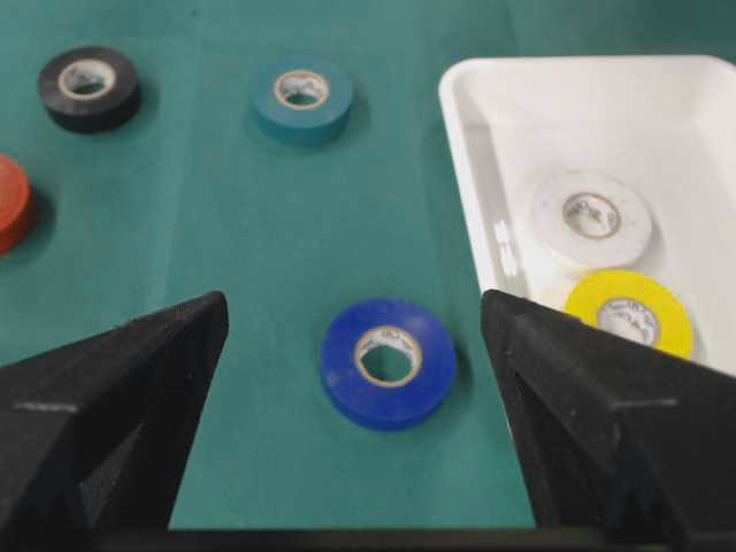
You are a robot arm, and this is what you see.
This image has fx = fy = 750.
[INFO] depth at the spot at pixel x=451, y=303: 45cm.
[INFO] range to the spot at pixel x=613, y=29: 59cm.
[INFO] the spot at pixel x=484, y=20 camera range: 59cm.
[INFO] d(the spot at pixel x=512, y=120, the spot at pixel x=684, y=391): 45cm.
[INFO] depth to the spot at pixel x=712, y=320: 45cm.
[INFO] the spot at pixel x=684, y=391 or the spot at pixel x=537, y=86 farther away: The spot at pixel x=537, y=86.
